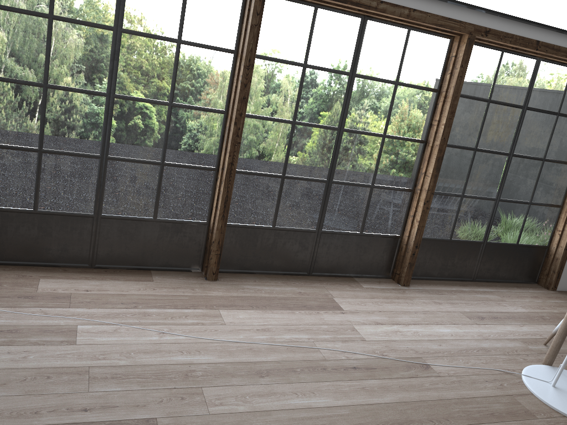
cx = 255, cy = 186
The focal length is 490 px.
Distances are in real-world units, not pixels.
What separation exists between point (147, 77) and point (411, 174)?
7.71 ft

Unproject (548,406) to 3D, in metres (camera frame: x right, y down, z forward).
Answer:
(1.73, 1.29, 2.87)

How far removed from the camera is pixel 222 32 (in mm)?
3428

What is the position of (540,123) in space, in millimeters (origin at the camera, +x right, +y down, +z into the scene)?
(2614, -580, 4493)

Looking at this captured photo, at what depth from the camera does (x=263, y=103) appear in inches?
144

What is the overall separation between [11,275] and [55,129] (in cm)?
102

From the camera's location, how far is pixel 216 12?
3.38 m

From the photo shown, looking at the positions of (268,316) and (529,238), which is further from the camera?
(529,238)

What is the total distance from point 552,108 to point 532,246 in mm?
1369

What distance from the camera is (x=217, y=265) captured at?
12.2 feet

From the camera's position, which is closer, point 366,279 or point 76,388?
point 76,388

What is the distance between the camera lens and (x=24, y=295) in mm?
3058

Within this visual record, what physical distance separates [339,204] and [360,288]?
0.73 meters

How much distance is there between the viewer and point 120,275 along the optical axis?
3.57m

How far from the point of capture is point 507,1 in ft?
13.2

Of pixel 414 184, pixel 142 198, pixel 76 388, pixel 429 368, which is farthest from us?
pixel 414 184

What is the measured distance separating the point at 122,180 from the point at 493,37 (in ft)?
10.2

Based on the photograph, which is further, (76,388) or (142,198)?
(142,198)

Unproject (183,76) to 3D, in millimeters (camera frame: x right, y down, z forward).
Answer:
(-505, -769, 3430)

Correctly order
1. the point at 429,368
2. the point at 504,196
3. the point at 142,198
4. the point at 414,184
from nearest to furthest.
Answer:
the point at 429,368, the point at 142,198, the point at 414,184, the point at 504,196

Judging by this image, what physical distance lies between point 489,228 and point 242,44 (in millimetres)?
2967

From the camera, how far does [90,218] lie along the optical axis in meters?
3.50

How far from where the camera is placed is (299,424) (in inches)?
92.4
